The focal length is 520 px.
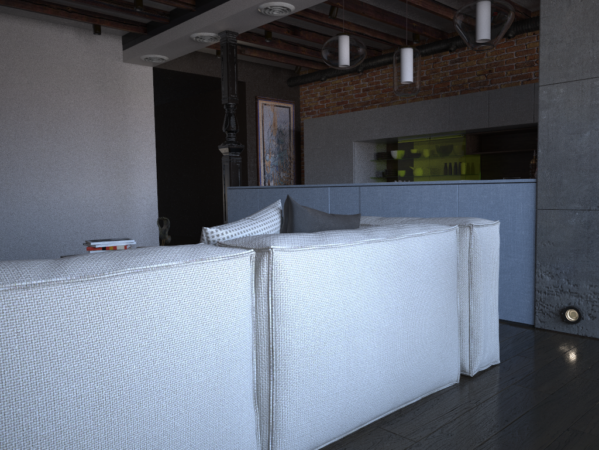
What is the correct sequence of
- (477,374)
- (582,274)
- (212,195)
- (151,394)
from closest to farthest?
1. (151,394)
2. (477,374)
3. (582,274)
4. (212,195)

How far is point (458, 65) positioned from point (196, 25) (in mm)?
3240

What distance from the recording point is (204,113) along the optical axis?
28.2ft

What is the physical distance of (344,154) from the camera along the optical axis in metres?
6.95

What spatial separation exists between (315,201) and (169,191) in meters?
6.00

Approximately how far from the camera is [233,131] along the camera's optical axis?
527cm

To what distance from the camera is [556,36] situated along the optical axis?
2745 millimetres

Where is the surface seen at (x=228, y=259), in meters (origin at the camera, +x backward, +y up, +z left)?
(-1.34, -0.08, 0.18)

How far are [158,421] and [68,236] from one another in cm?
549

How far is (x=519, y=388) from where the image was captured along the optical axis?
2069 millimetres

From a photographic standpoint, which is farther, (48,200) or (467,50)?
(467,50)

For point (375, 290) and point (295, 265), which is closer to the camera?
point (295, 265)

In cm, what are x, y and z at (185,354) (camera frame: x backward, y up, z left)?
(-121, -29, 27)

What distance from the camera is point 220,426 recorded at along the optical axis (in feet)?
4.24

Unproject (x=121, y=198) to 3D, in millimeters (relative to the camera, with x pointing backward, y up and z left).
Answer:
(-6508, 376, 2235)

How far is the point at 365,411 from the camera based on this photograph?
1697 mm

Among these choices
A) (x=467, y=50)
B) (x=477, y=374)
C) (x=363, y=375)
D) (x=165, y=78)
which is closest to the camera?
(x=363, y=375)

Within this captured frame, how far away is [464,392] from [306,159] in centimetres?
571

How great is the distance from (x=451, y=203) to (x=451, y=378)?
1.44 metres

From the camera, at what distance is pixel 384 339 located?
1.70 meters

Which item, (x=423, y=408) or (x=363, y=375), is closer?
(x=363, y=375)

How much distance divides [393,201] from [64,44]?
4534mm

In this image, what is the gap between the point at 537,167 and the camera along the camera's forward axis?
9.38 feet
